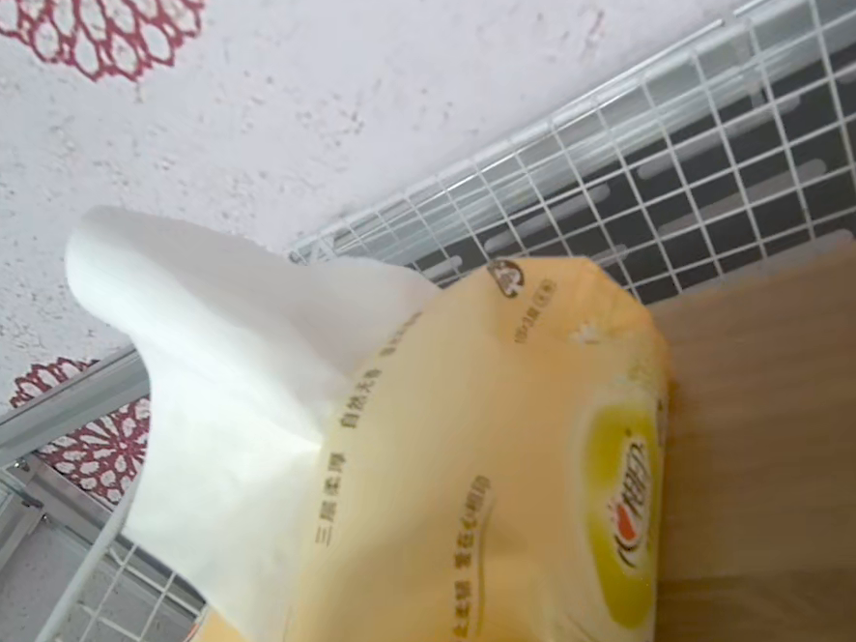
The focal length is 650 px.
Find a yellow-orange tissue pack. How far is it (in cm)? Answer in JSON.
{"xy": [399, 492], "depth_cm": 12.1}
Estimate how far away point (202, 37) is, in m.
0.356
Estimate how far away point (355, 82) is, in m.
0.360
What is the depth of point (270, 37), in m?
0.351
